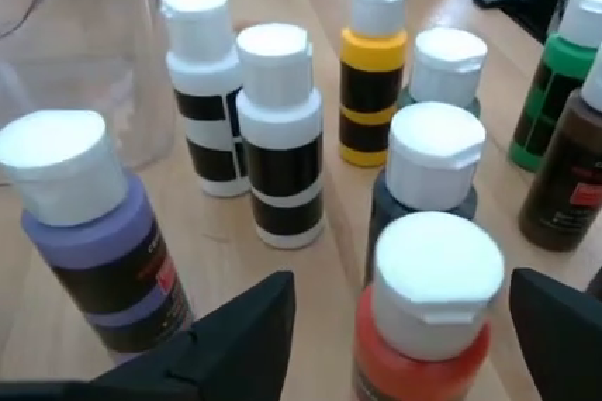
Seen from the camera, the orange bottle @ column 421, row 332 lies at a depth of 3.7 in.
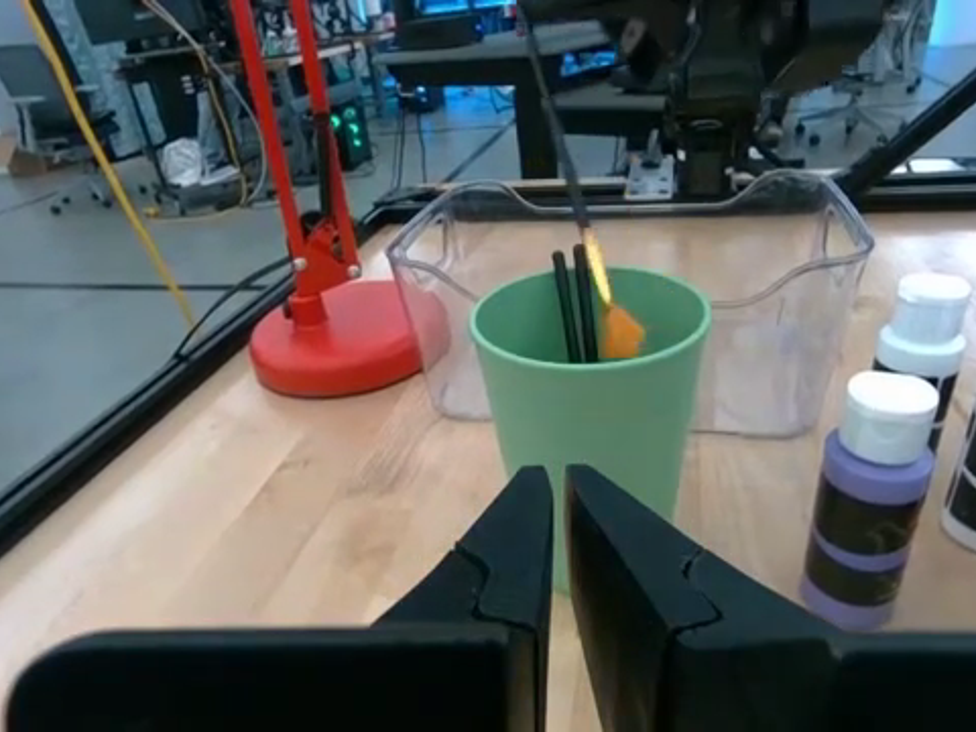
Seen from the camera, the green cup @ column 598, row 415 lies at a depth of 8.5 in.
